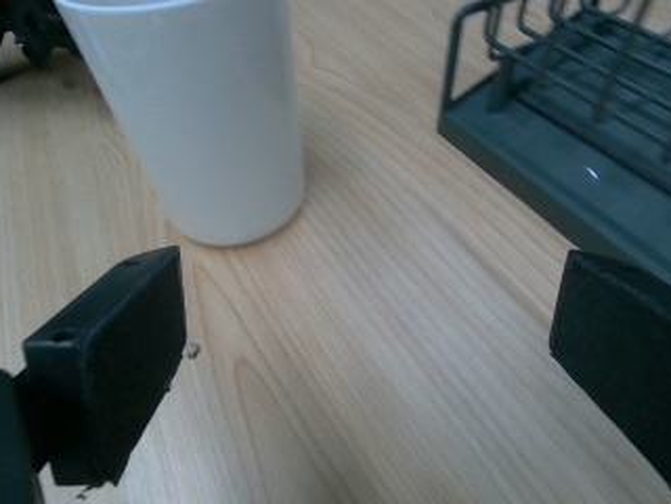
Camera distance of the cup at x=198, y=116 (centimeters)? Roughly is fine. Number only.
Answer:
15
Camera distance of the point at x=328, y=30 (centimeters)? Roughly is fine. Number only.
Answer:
32
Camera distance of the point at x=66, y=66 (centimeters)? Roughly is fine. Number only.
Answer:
32
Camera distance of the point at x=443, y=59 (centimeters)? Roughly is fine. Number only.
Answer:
29
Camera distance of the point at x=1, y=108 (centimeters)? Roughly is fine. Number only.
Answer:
29
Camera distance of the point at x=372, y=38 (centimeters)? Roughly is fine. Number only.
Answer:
31
